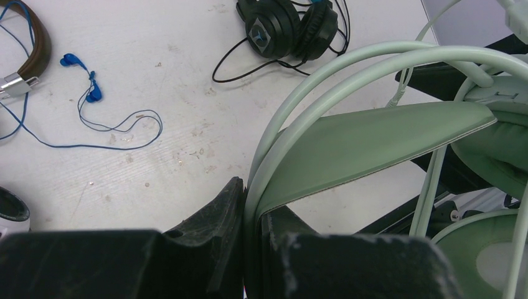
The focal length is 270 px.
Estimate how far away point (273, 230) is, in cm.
7.7
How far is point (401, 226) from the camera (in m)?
0.569
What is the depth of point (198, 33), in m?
0.474
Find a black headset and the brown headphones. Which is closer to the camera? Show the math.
Black headset: at (282, 35), depth ≈ 43.0 cm
Brown headphones: at (14, 87), depth ≈ 35.4 cm
Depths: 35.4 < 43.0
Closer: brown headphones
